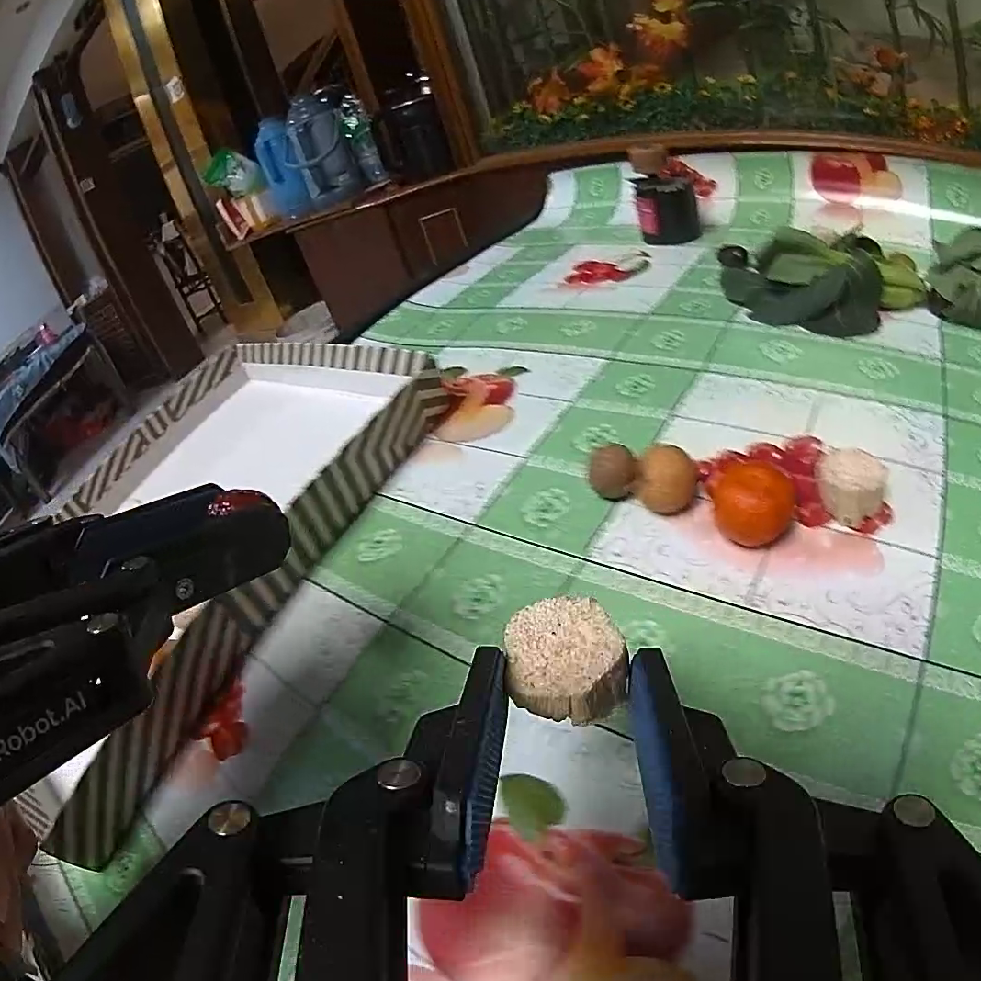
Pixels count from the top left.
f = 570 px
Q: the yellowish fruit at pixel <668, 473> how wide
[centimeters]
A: My estimate is 2.3 cm.
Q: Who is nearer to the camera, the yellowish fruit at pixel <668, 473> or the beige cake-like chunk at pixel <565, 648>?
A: The beige cake-like chunk, it seems.
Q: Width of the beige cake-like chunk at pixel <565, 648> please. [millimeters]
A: About 25 mm, judging by the image.
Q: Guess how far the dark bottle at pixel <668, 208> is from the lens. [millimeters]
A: Roughly 435 mm from the viewpoint.
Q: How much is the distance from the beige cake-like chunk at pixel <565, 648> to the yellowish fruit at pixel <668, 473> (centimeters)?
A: I'd say 12.0 cm.
